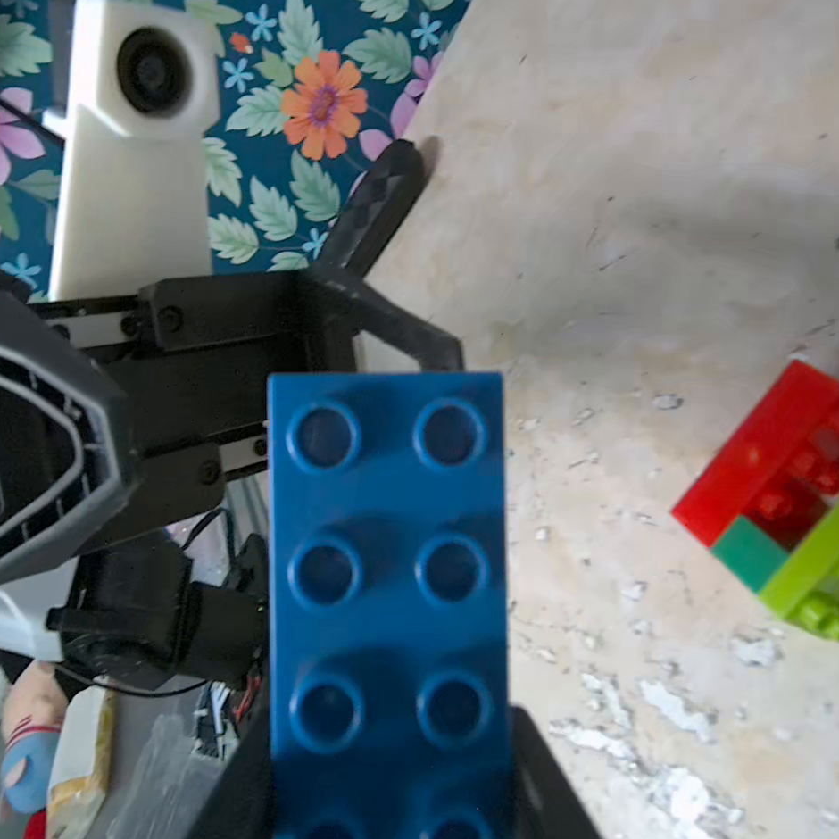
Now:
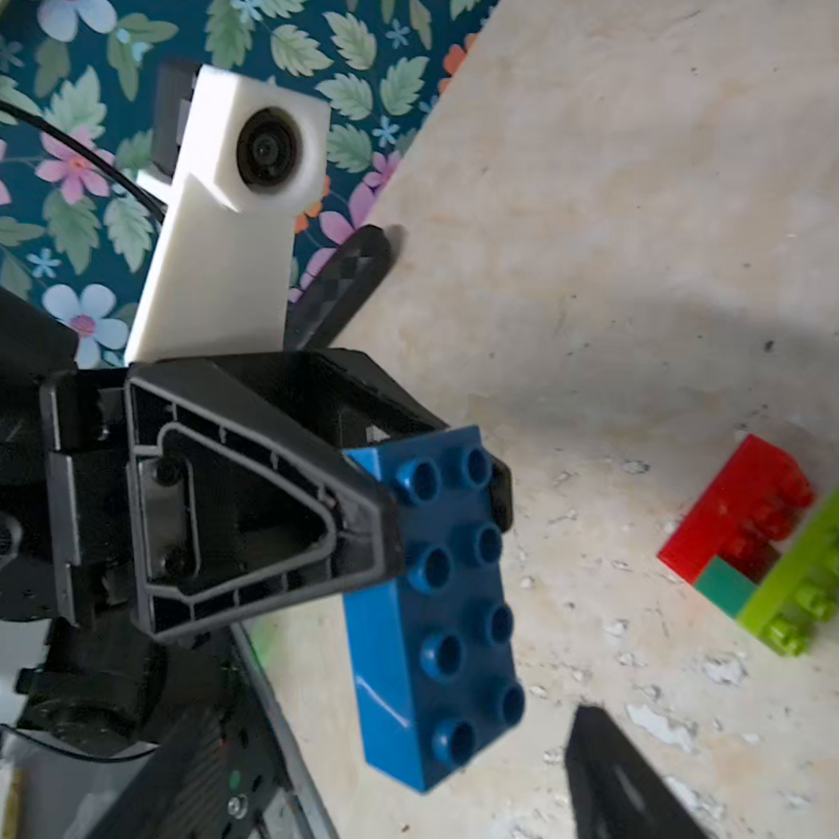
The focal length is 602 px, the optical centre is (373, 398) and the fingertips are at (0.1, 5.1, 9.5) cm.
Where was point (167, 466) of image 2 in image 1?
out of view
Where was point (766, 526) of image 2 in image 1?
[815, 476]
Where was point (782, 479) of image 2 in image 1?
[835, 418]
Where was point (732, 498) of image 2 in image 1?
[766, 443]
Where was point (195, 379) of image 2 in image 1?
out of view
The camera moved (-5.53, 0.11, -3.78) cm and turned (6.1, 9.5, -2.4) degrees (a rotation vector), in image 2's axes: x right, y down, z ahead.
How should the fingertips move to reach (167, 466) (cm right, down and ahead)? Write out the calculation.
In image 1: out of view, so can't triangulate
Depth by eye: about 13.8 cm
Right of the camera = (x - centre x) * depth / focal length = (167 - 373) * 13.8 / 602 = -4.7 cm
Down from the camera = (y - centre y) * depth / focal length = (466 - 398) * 13.8 / 602 = 1.6 cm
From the fingertips = (right, down, depth) - fingertips = (-4.7, 1.6, 13.8) - (0.1, 5.1, 9.5) = (-4.8, -3.5, 4.3) cm
Between the fingers? no
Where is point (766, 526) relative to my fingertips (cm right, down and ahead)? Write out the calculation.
In image 1: (815, 476)
Lens distortion: small
Without the rotation = (815, 476) rotated by (-6.1, -9.5, 2.4) degrees = (679, 547)
Disparity in x = 679 - 766 = -87 px
Pixels from centre = 679 - 373 = 306 px
Depth = (focal length * move right - pixels from centre * move ahead) / disparity = (602 * (-5.53) - 306 * (-3.78)) / (-87) = (-3329.06 - (-1156.68)) / (-87) = -2172.38 / (-87) = 25.0 cm
Right of the camera: about 16.3 cm
Down from the camera: about 5.0 cm
From the fingertips = (right, down, depth) - fingertips = (16.3, 5.0, 25.0) - (0.1, 5.1, 9.5) = (16.2, -0.1, 15.5) cm
Between the fingers? no
